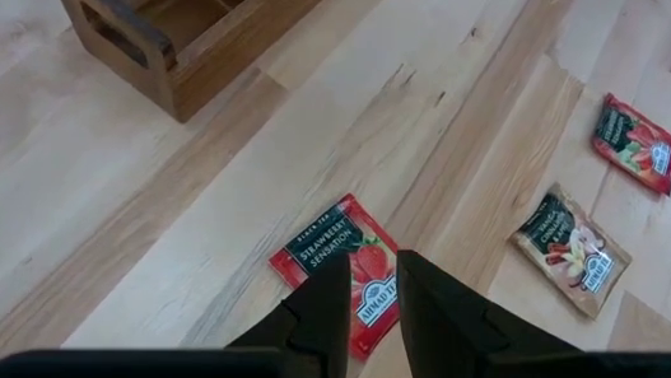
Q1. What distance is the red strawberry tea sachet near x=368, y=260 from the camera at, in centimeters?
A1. around 24 cm

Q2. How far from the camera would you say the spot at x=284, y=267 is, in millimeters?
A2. around 230 mm

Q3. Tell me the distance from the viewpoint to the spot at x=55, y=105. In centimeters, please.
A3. around 24 cm

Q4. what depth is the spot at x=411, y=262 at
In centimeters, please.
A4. around 10 cm

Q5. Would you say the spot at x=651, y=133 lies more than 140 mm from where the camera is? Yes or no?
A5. yes

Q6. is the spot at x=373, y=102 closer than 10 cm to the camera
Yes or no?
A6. no

